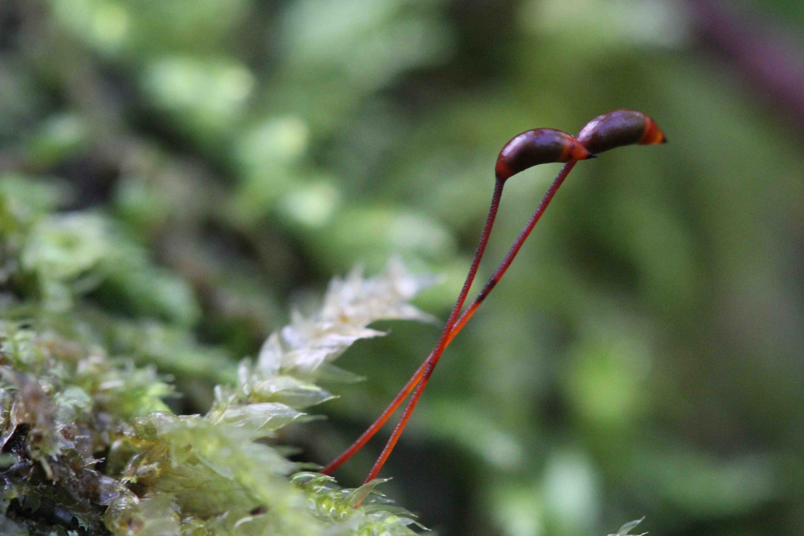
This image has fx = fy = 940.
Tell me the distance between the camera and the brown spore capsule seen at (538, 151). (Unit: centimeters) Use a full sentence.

The distance between the lens and the brown spore capsule seen at (538, 151) is 2.3 centimeters.

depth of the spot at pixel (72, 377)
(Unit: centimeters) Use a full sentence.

The camera sees the spot at pixel (72, 377) at a depth of 2.6 centimeters.

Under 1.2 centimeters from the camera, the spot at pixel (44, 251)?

No

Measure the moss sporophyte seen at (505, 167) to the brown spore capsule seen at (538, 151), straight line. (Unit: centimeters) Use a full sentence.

The vector from the moss sporophyte seen at (505, 167) to the brown spore capsule seen at (538, 151) has a length of 0.1 centimeters.

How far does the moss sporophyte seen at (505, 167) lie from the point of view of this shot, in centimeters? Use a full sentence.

Looking through the camera, the moss sporophyte seen at (505, 167) is about 2.3 centimeters away.

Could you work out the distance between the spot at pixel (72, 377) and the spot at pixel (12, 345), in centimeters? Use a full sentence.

The spot at pixel (72, 377) and the spot at pixel (12, 345) sit about 0.2 centimeters from each other.

